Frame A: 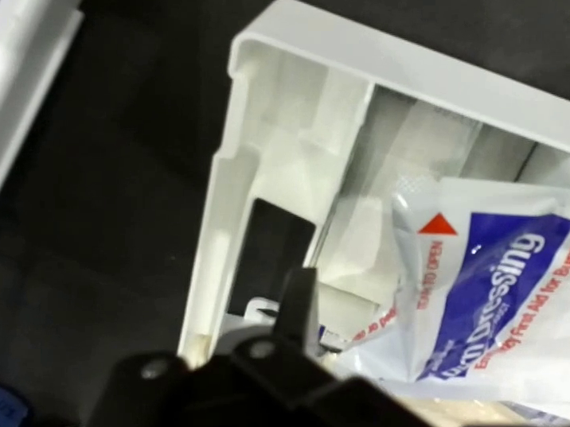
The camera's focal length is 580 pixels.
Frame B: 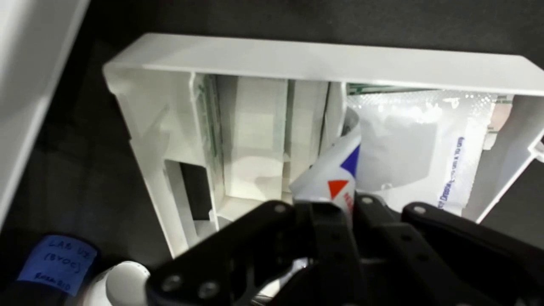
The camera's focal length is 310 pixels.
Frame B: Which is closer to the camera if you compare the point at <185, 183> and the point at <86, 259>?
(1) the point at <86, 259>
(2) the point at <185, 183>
2
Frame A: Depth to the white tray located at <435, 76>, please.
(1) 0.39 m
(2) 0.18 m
2
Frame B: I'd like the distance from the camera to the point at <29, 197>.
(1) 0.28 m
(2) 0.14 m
1
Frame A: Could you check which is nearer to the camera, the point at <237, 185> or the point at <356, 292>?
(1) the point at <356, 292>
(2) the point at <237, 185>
2
